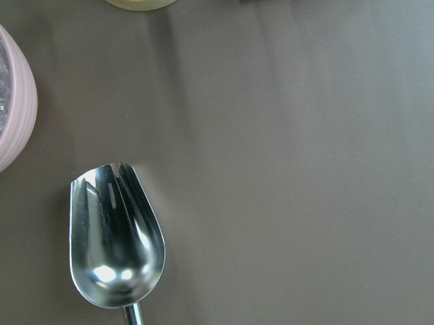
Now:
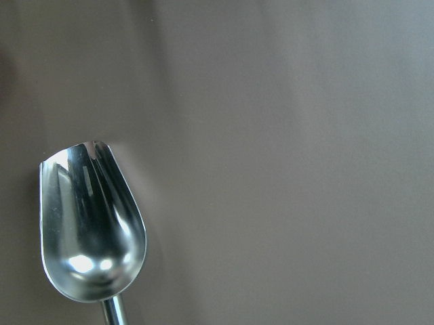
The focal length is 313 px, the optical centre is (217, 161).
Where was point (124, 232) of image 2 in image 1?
[143, 245]
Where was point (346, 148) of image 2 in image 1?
[344, 172]
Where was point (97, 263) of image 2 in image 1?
[118, 273]
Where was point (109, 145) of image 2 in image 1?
[132, 165]
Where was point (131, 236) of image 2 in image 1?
[150, 249]
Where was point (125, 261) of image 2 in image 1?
[144, 272]
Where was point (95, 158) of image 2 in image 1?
[119, 176]
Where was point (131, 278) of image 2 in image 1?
[150, 287]
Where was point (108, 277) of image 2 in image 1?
[129, 286]
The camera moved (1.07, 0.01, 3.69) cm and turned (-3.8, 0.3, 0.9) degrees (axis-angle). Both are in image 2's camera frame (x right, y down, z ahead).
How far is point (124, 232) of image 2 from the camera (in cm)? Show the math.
Match in image 1: (143, 245)
Lens distortion: small
Corrected for the turn = (143, 245) rotated by (3.8, -0.3, -0.9) degrees = (144, 224)
Disparity in x = 144 - 124 = 20 px
Pixels from centre = 144 - 217 = -73 px
Depth = (focal length * move right - pixels from centre * move ahead) / disparity = (313 * 1.07 - (-73) * 3.69) / 20 = (334.91 - (-269.37)) / 20 = 604.28 / 20 = 30.2 cm
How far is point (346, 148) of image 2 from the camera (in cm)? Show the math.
Match in image 1: (344, 172)
Lens distortion: small
Corrected for the turn = (344, 172) rotated by (3.8, -0.3, -0.9) degrees = (342, 149)
Disparity in x = 342 - 346 = -4 px, too small to triangulate
Estimated depth: about 31.7 cm
